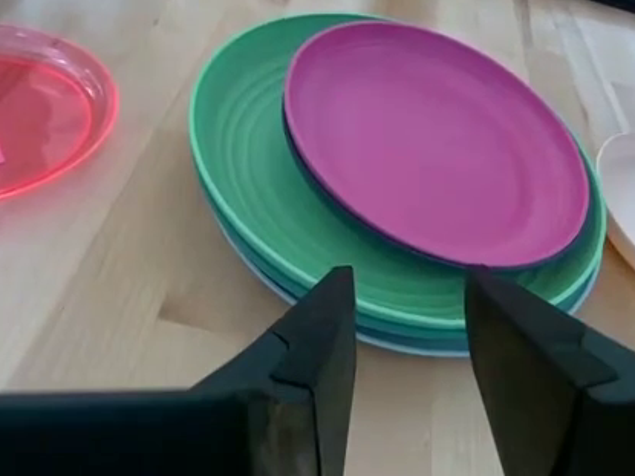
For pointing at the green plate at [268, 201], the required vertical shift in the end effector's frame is down.
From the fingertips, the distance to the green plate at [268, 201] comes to 0.162 metres.
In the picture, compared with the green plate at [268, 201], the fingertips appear lower.
